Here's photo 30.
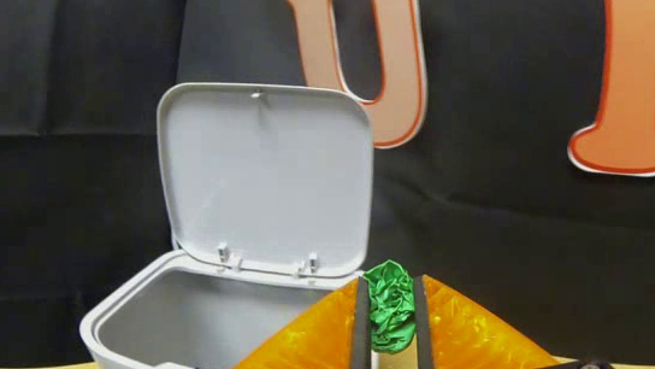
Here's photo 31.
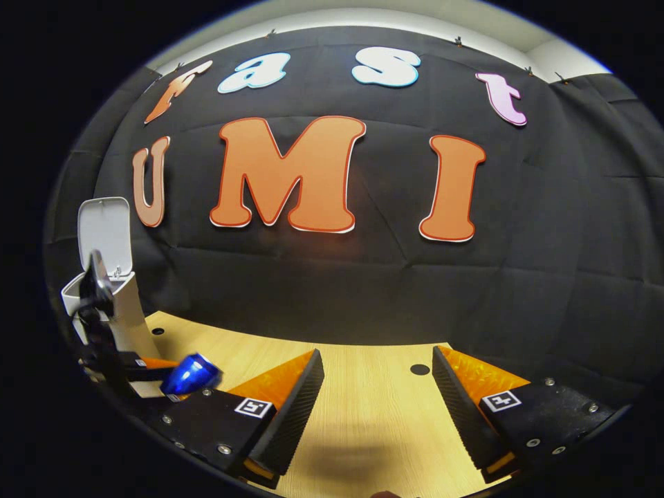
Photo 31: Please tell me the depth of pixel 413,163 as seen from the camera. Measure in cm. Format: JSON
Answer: {"value_cm": 43.9}
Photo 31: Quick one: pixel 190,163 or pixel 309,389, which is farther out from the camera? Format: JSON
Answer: {"value": "pixel 190,163"}
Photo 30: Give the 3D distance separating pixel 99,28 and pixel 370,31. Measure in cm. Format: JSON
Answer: {"value_cm": 54.3}
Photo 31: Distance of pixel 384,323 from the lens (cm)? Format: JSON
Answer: {"value_cm": 53.8}
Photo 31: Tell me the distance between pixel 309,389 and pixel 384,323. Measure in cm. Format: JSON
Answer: {"value_cm": 48.0}
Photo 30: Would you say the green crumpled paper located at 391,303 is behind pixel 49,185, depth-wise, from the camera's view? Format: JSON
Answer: {"value": false}
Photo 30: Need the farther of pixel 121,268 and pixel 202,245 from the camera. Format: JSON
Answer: {"value": "pixel 121,268"}
